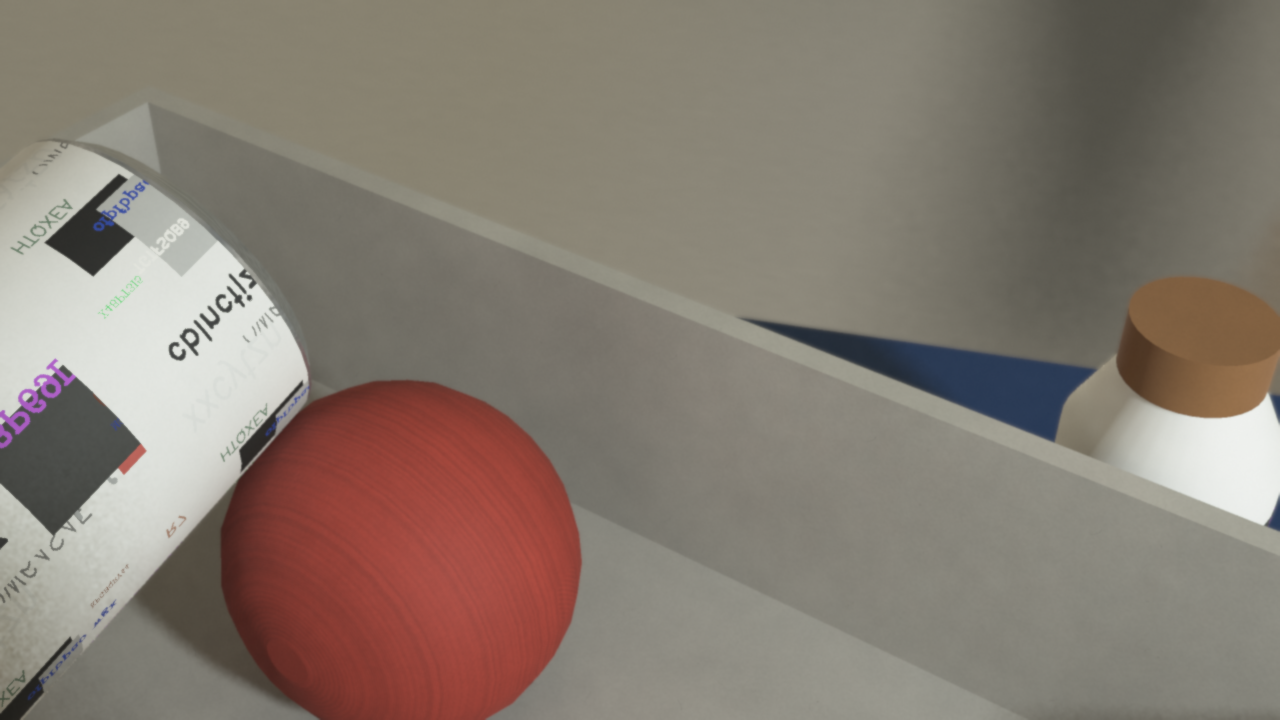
**Question:** Does the spot at 31,189 appear deeper in the image than the spot at 633,684?
a: No
b: Yes
**Answer:** a

**Question:** Does the spot at 655,497 appear deeper in the image than the spot at 417,581?
a: Yes
b: No
**Answer:** a

**Question:** So how far away from us is the spot at 1095,473 in this picture?
a: 32.4 centimetres
b: 20.7 centimetres
**Answer:** a

**Question:** How long would a straight line from the spot at 655,497 to the spot at 31,189 be?
a: 16.6 centimetres
b: 25.2 centimetres
**Answer:** a

